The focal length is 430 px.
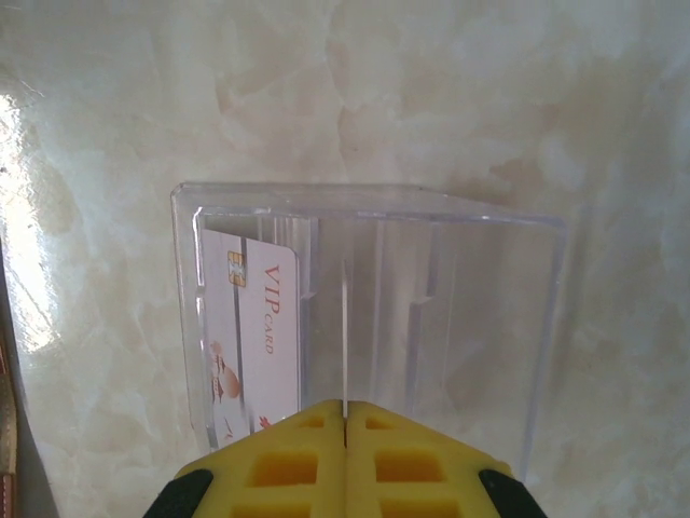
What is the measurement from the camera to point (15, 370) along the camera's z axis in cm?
17.0

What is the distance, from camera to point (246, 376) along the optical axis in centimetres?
14.9

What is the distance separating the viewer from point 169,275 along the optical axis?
16.7cm

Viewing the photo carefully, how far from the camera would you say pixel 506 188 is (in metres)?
0.173

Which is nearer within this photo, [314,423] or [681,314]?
[314,423]

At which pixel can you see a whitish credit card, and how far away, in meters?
(254, 335), 0.142 meters

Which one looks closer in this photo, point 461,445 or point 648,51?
point 461,445

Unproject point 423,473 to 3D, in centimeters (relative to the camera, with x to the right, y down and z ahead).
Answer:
(1.3, 3.5, 7.1)

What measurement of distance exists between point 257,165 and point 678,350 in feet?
0.710

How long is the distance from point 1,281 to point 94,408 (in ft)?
0.206

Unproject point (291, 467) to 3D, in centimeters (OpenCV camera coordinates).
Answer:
(-0.9, 3.5, 7.2)

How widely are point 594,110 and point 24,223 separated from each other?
8.86 inches

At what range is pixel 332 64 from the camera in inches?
6.04

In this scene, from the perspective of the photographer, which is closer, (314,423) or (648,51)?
(314,423)

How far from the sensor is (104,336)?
0.559ft

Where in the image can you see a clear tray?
[373, 204]

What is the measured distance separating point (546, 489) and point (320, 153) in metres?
0.204

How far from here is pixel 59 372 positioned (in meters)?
0.172

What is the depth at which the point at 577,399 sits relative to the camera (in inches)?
8.11
